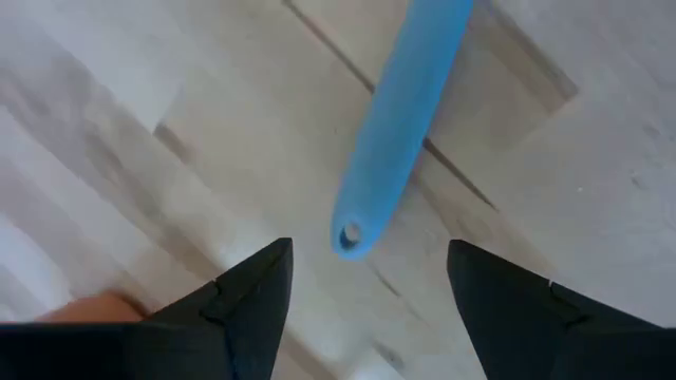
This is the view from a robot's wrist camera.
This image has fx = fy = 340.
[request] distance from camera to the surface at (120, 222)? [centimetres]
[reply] Around 18.6 centimetres
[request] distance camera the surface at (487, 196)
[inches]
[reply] Around 4.9 inches
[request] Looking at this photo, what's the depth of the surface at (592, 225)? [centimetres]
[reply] Around 11.6 centimetres
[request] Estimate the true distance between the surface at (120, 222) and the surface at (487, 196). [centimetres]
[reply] Around 18.5 centimetres
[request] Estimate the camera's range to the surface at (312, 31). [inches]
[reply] Around 4.8 inches
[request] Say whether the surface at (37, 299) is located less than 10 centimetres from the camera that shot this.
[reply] No
